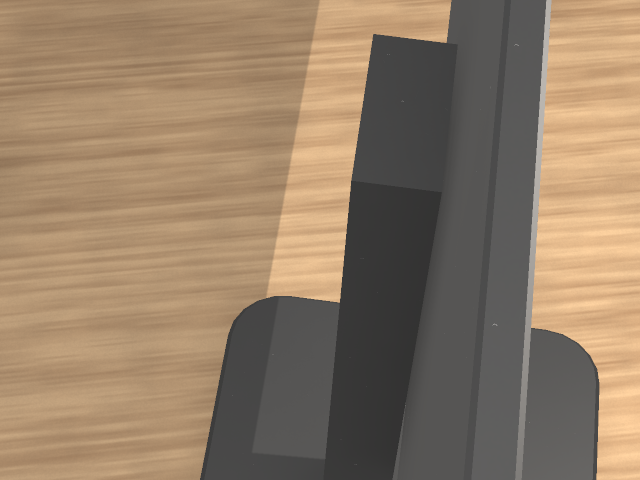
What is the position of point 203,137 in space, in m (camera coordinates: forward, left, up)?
(0.798, 0.059, 0.052)

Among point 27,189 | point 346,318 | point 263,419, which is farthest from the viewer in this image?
point 27,189

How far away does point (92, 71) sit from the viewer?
820 mm

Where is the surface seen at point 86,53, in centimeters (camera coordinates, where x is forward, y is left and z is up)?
(82.7, 12.2, 9.8)

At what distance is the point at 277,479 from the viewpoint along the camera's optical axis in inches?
26.71

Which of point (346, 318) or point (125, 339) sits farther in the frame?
point (125, 339)

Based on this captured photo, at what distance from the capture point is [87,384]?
0.713 metres

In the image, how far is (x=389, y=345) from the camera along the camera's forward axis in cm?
49.9

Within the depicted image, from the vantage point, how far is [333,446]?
55.9 centimetres

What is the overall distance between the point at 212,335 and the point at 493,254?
49.9 centimetres

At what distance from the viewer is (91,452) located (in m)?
0.694

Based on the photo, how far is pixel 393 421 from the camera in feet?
1.767

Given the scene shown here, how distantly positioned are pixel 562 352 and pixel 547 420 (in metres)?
0.037

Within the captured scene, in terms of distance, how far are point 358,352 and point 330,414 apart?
0.142 ft

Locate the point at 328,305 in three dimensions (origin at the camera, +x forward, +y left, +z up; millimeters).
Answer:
(731, -4, -30)

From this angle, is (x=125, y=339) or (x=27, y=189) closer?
(x=125, y=339)

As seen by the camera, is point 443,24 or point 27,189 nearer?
point 27,189

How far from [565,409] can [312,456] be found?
0.379 ft

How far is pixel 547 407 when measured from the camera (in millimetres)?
704

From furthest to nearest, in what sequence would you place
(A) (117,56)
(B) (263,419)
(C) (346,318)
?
1. (A) (117,56)
2. (B) (263,419)
3. (C) (346,318)

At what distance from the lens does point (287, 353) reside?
715 millimetres

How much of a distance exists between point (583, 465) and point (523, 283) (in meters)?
0.469

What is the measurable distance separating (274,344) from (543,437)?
0.127 m
